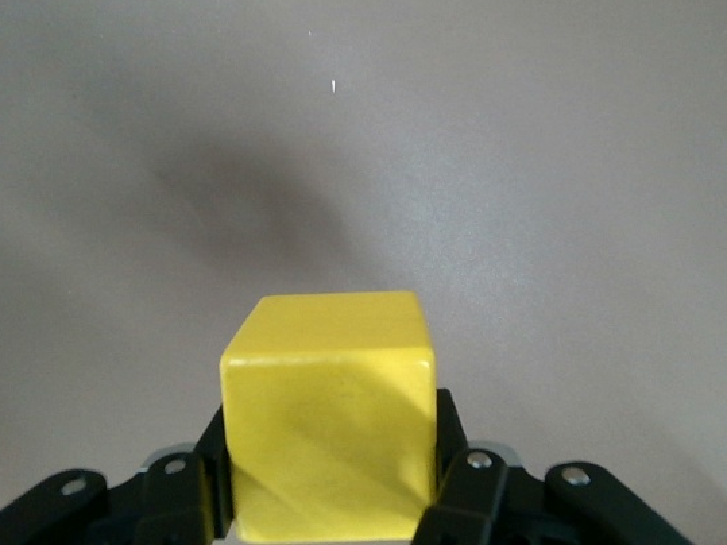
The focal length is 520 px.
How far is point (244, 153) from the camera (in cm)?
28.5
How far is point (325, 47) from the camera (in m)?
0.283
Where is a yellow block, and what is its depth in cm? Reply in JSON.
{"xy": [331, 382], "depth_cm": 11.8}
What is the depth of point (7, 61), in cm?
27.2
